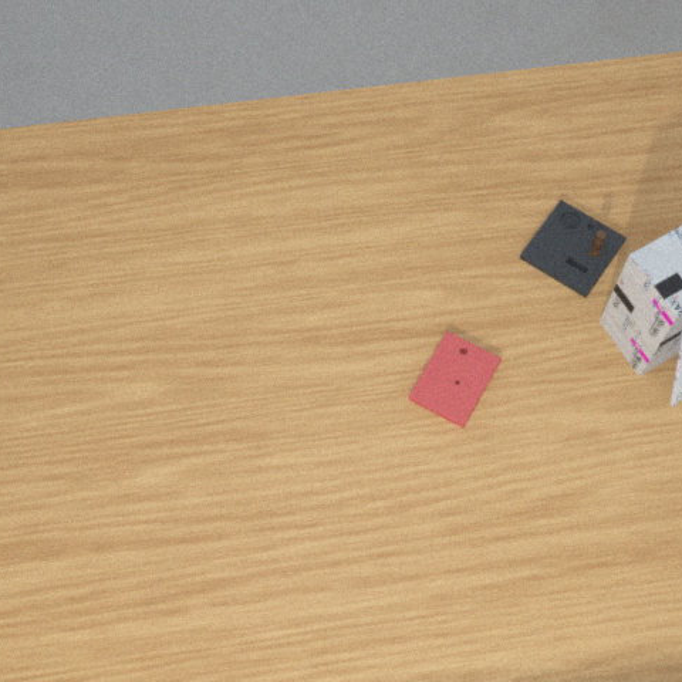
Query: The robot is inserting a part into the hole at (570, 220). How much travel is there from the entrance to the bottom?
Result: 0.006 m
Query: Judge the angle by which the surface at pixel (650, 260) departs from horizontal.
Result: 0 degrees
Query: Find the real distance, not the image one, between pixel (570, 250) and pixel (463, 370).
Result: 0.183 m
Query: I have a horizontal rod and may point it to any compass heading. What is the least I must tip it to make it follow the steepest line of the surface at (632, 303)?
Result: 90 degrees
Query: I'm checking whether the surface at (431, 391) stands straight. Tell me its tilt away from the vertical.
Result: 90 degrees
